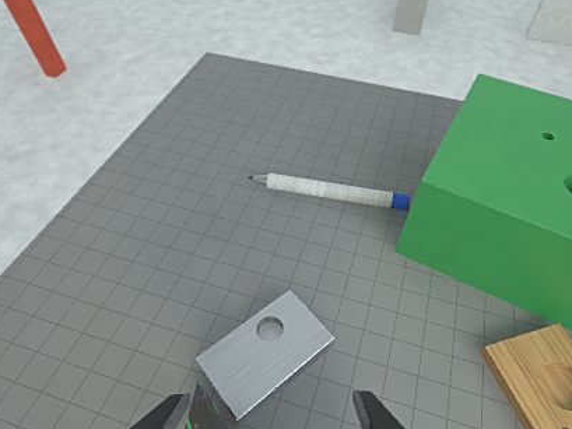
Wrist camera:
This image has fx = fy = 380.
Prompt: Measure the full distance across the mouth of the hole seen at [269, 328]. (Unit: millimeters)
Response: About 16 mm.

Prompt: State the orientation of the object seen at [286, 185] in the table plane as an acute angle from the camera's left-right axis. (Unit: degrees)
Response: About 13°.

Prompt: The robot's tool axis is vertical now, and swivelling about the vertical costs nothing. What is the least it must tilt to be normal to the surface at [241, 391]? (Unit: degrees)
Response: About 0°.

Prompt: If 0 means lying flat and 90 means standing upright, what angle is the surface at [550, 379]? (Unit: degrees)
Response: About 0°.

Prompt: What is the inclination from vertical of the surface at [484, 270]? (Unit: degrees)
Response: About 0°.

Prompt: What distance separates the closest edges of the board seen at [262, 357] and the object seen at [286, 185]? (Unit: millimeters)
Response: About 89 mm.

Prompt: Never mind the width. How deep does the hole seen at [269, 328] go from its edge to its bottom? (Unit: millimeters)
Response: About 9 mm.

